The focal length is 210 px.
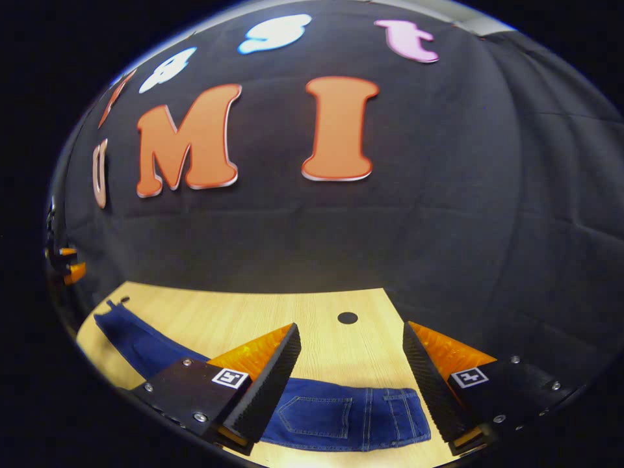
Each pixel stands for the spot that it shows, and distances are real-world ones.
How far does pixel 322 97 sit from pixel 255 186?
11.39 inches

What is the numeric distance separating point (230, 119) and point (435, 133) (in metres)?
0.517

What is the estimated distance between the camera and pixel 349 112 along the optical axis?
395 mm

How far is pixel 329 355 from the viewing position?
0.368 m

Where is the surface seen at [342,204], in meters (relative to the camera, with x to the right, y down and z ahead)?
(0.075, -0.085, 0.520)

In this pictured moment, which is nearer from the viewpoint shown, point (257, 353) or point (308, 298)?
point (257, 353)

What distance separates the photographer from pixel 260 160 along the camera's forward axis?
0.459 m

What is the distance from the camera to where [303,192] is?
0.502 m

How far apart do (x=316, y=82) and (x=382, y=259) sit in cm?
58.8

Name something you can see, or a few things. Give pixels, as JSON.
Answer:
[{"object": "black booth wall", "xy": [451, 228]}]

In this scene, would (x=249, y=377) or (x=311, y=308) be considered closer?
(x=249, y=377)

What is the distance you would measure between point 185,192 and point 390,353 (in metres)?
0.681

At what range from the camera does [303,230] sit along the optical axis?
0.555 meters

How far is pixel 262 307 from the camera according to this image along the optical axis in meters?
0.557

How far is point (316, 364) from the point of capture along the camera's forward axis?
33.9 centimetres

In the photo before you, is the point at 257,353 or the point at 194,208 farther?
the point at 194,208

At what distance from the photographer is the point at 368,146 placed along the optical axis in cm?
44.1

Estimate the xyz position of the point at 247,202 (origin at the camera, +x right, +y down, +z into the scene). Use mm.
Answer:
(-167, -91, 514)
